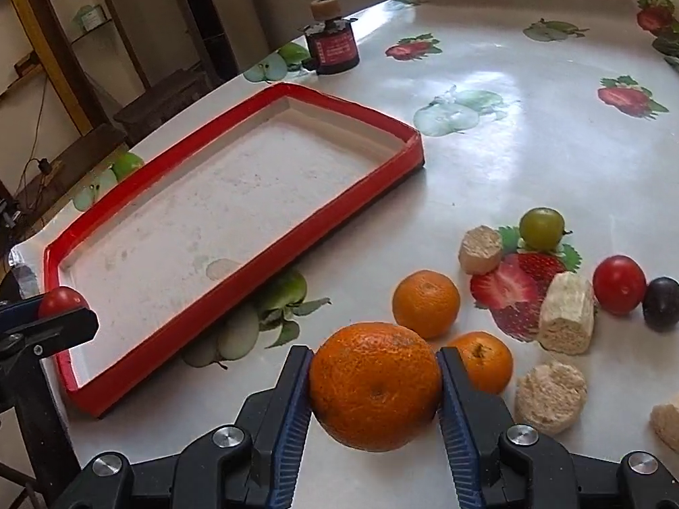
deeper of the big orange at (373, 378) and the red-rimmed tray ... red-rimmed tray
the big orange at (373, 378) span across (centimeters) ... 3
